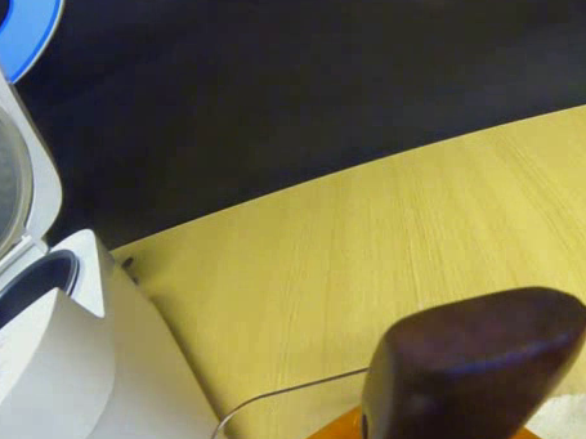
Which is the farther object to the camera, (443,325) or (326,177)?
(326,177)

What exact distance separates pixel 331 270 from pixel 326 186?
16.6cm

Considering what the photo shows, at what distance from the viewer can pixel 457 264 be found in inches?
13.36

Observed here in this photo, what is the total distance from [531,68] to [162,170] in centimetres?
47.7

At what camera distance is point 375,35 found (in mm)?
386

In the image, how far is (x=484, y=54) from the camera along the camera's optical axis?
1.299 feet

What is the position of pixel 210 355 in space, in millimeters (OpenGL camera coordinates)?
(-86, -146, -380)

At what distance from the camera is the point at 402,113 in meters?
0.463

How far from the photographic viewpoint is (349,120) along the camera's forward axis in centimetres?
46.9

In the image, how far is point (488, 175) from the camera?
16.45 inches

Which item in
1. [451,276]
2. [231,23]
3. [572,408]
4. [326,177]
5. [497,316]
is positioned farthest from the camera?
[326,177]

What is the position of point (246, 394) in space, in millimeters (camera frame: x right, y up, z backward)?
(-47, -164, -323)

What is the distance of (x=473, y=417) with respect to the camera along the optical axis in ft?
0.179

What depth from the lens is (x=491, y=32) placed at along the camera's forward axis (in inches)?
14.74

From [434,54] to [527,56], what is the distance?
0.116 m

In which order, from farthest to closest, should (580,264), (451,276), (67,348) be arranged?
(451,276)
(580,264)
(67,348)

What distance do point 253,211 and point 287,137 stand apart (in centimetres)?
12.7

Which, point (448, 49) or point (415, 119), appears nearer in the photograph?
point (448, 49)

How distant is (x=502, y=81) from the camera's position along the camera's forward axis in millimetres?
422

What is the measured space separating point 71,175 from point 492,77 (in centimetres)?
55.0

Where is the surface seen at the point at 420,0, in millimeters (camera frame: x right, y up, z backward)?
(112, 253, -352)

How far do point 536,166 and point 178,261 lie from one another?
45.8 centimetres

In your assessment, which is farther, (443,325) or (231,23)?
(231,23)
